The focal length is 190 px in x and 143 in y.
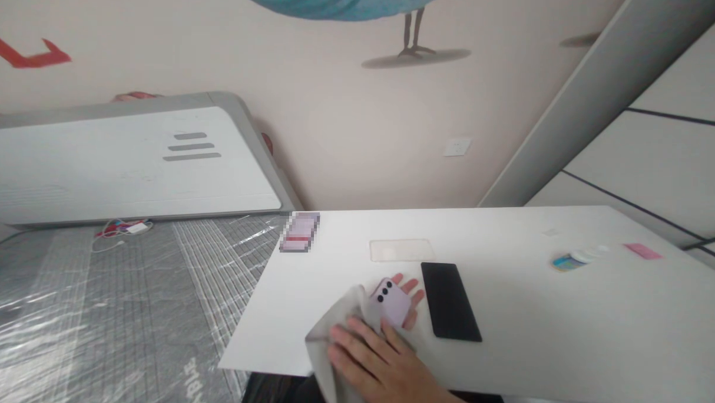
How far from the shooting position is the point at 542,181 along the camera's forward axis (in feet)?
2.502

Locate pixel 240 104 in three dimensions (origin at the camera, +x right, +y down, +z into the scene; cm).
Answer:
(-33.4, -36.4, 52.0)

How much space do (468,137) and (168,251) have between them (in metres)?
1.371

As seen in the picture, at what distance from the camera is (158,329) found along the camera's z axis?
0.485m

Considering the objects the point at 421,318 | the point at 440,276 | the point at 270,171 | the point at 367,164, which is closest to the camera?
the point at 421,318

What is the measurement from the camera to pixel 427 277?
38.9 centimetres

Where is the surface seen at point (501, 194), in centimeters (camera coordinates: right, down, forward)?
(67.8, -4.4, 91.5)

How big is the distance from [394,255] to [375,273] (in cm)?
7.2

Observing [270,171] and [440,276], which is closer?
[440,276]

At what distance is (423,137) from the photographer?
77.2cm

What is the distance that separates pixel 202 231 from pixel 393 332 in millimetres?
931

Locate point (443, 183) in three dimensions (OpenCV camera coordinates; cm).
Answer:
(40.0, -11.0, 89.2)

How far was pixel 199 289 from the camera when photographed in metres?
0.575

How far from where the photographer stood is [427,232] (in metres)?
0.493

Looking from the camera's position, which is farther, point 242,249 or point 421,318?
point 242,249

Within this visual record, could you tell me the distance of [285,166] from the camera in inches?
30.43

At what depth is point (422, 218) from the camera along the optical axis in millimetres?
548

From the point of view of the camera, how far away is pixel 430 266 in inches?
15.91

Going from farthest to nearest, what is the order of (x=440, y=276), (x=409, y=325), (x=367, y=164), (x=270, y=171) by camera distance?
(x=367, y=164), (x=270, y=171), (x=440, y=276), (x=409, y=325)

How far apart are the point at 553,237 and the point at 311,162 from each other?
2.576ft

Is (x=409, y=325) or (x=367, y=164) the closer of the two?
(x=409, y=325)

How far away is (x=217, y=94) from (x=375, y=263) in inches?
28.66

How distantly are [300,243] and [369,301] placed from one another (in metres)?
0.290
